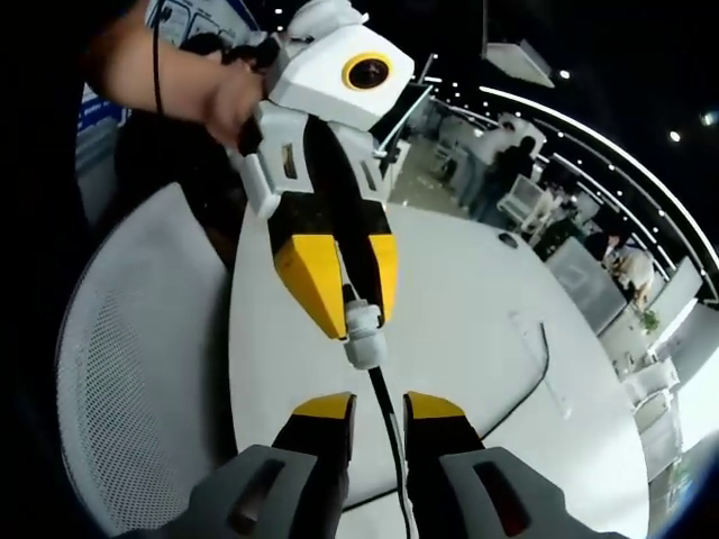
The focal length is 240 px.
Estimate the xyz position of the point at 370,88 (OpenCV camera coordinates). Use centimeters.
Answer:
(0.0, -10.8, 10.3)

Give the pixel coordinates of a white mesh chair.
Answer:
(136, 372)

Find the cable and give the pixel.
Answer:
[392, 431]

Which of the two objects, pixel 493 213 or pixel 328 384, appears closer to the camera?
pixel 328 384

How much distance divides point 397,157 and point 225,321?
713 millimetres

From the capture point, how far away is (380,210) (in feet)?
0.45

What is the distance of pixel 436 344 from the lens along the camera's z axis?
1.237ft

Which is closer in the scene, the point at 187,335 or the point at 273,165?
the point at 273,165

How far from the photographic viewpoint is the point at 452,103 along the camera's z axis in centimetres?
400.0

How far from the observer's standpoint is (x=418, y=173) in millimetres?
3840

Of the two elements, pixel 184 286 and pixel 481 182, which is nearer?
pixel 184 286

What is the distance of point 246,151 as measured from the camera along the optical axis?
9.7 cm

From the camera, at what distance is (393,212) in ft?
2.21

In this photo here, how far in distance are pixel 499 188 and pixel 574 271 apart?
94.43 inches

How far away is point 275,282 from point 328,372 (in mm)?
166

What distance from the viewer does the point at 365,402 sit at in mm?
270

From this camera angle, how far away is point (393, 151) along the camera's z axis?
2.297ft

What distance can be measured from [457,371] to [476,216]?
3239mm

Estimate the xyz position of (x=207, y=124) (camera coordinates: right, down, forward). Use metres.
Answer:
(-0.127, -0.120, 0.121)
